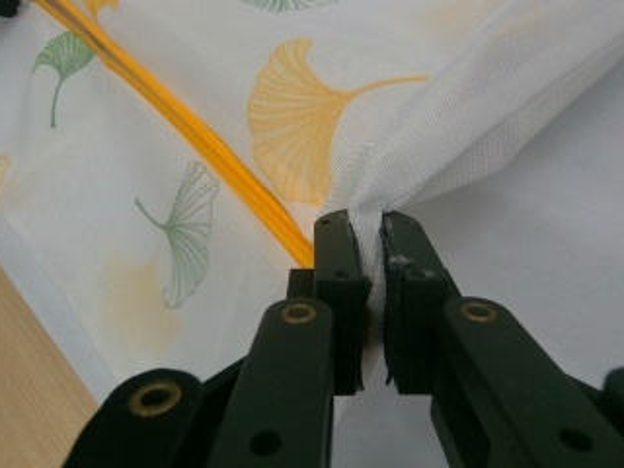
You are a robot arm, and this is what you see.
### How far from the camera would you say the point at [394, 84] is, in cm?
15.4 cm

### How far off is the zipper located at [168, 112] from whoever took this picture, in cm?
19.9 cm

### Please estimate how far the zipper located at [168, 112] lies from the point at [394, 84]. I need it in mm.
106 mm

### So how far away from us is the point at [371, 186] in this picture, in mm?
110 mm

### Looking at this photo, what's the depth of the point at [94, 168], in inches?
8.5 in

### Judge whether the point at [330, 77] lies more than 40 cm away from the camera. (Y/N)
N

